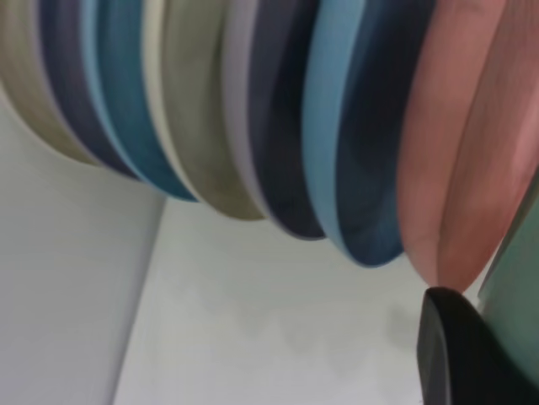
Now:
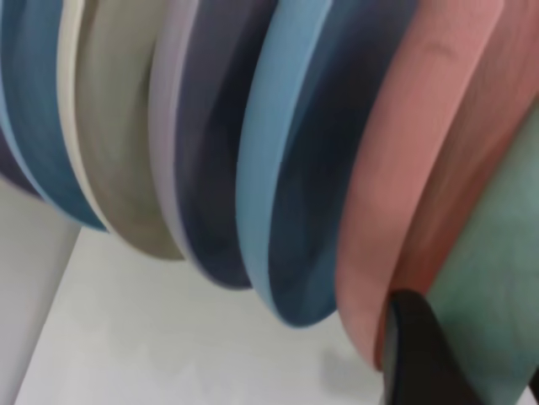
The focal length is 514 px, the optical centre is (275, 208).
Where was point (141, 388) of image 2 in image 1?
[234, 345]
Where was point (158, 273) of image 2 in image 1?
[238, 242]
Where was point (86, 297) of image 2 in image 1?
[177, 269]
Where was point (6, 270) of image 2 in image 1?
[108, 250]
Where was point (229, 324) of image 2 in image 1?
[307, 281]
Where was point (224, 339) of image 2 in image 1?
[304, 295]
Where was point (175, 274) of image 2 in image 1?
[253, 241]
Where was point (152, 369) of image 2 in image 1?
[243, 327]
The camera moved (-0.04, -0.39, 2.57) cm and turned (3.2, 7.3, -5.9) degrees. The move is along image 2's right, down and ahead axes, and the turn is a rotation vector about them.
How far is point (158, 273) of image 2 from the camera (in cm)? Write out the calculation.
In image 1: (238, 242)
Lens distortion: small
Corrected for the turn = (238, 242) rotated by (-3.2, -7.3, 5.9) degrees = (166, 264)
Parallax in y = 264 - 273 = -9 px, too small to triangulate
Estimated depth ≈ 37.9 cm
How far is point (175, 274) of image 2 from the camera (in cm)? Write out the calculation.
In image 1: (253, 241)
Lens distortion: small
Corrected for the turn = (253, 241) rotated by (-3.2, -7.3, 5.9) degrees = (182, 265)
Parallax in y = 265 - 274 = -9 px, too small to triangulate
Estimated depth ≈ 37.4 cm
